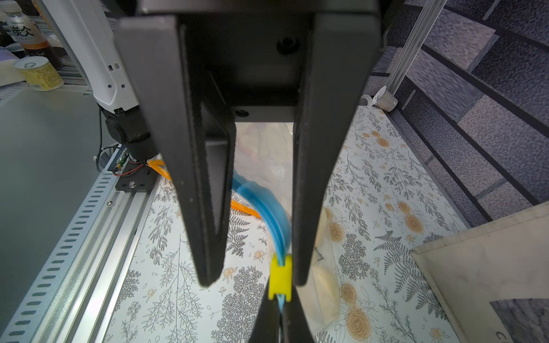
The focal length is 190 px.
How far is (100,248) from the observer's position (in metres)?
0.336

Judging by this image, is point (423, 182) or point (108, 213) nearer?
point (108, 213)

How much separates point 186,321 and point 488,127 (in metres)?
0.725

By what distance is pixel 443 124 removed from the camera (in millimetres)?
553

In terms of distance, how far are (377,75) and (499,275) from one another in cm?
64.6

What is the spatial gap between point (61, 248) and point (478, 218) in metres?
0.877

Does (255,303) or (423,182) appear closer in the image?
(255,303)

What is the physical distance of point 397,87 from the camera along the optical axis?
71.2 cm

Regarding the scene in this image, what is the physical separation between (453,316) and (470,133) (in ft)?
1.335

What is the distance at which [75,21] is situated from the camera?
0.246 m

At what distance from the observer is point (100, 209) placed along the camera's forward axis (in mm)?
378

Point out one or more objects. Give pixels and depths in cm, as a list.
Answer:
- small yellow plastic slider (280, 279): 8.4 cm

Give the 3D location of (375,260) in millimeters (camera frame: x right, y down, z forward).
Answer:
(193, 162, 380)

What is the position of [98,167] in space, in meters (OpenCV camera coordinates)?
(-0.404, -0.011, 0.433)

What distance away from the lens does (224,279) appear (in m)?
0.328

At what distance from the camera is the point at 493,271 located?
27.9cm

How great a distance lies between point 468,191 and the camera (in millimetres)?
491

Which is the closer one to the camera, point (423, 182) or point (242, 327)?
point (242, 327)
